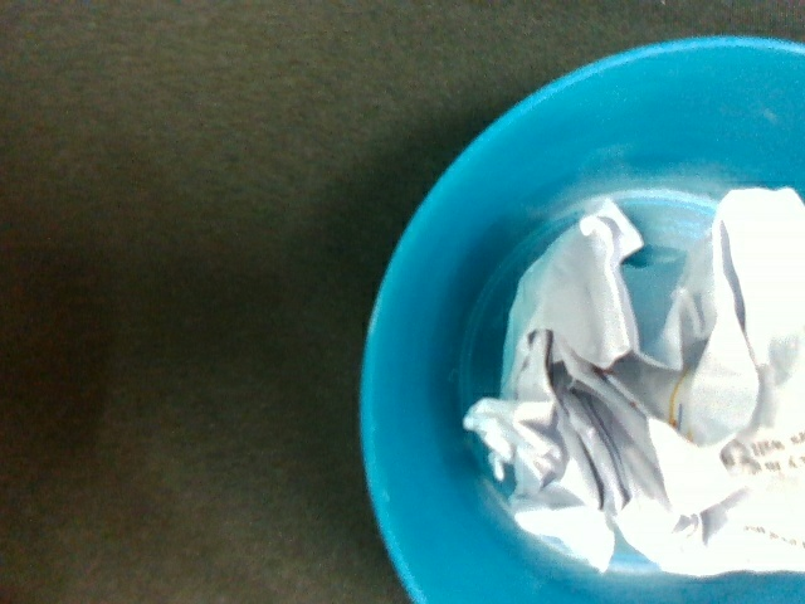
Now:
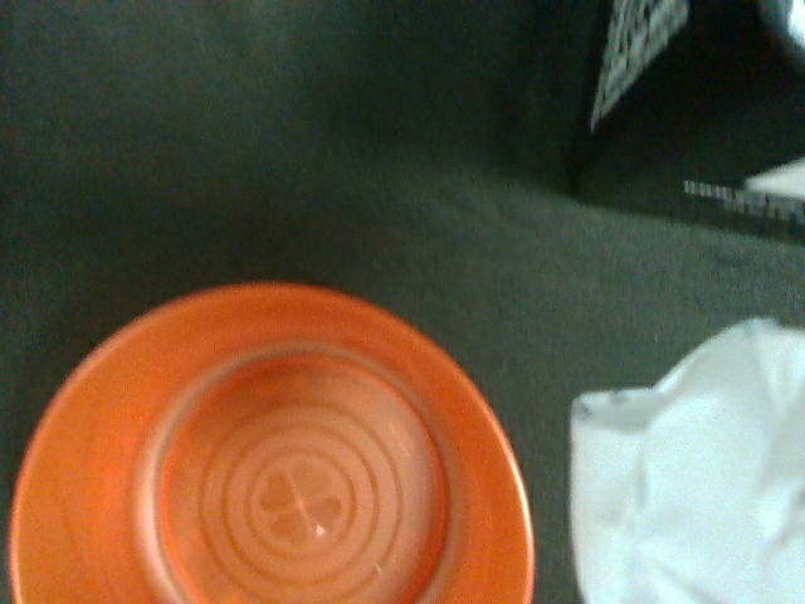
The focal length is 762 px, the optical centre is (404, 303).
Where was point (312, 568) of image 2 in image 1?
out of view
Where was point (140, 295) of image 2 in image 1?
out of view
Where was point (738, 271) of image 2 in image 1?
out of view
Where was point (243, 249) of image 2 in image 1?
out of view
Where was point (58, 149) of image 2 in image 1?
out of view
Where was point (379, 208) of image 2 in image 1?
out of view
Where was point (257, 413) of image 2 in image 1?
out of view
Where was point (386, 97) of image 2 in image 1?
out of view
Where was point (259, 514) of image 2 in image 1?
out of view
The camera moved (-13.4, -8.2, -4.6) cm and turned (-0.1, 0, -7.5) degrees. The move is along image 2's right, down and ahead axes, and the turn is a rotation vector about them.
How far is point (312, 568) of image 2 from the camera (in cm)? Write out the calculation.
In image 1: out of view, so can't triangulate
Depth by eye ≈ 21.9 cm
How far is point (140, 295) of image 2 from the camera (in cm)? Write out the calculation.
In image 1: out of view, so can't triangulate
Depth by eye ≈ 22.3 cm
